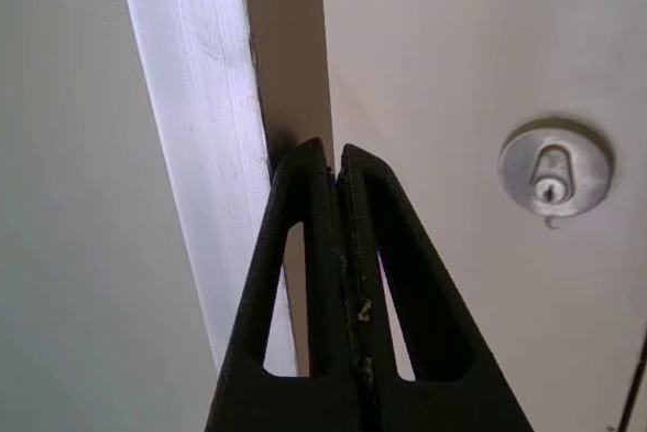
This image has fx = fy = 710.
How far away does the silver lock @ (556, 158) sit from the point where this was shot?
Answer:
I'd estimate 31.5 cm.
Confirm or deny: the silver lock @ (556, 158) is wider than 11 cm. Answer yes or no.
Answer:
no
